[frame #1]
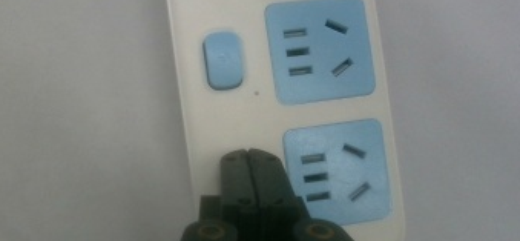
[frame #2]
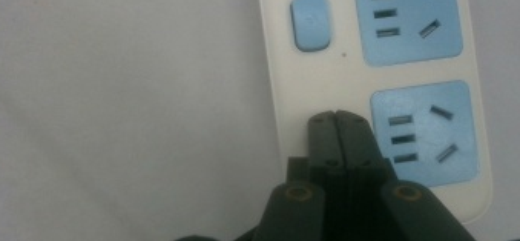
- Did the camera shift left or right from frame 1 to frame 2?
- left
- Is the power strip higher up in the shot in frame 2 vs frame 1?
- yes
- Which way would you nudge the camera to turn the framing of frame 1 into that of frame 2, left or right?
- left
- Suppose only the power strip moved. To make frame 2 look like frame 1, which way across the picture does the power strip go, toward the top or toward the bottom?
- toward the bottom
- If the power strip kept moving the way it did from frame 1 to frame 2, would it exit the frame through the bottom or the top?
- the top
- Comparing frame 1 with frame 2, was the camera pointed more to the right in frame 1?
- yes
